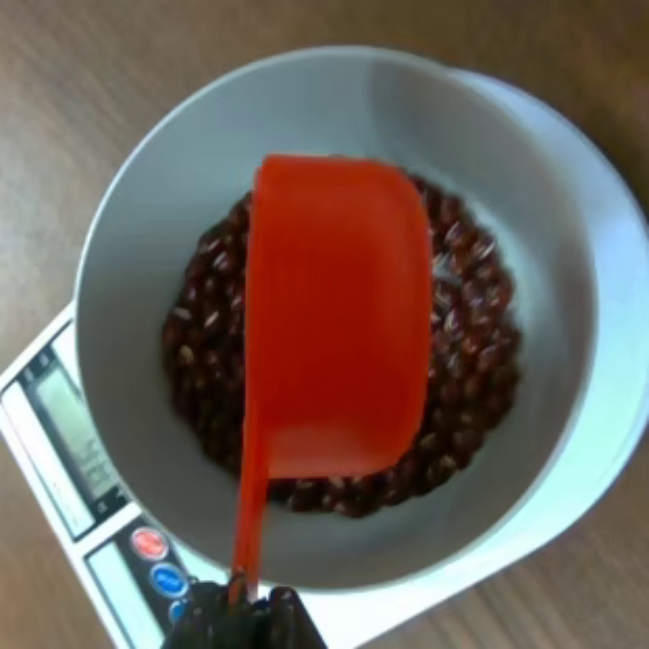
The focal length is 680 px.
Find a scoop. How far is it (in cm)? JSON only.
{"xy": [338, 294], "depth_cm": 11.3}
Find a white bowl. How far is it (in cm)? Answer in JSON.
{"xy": [333, 100], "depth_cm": 16.3}
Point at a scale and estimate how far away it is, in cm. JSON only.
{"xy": [134, 568], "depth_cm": 24.4}
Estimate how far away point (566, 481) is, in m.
0.17
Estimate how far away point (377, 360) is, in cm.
11.4
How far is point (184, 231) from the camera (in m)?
0.19
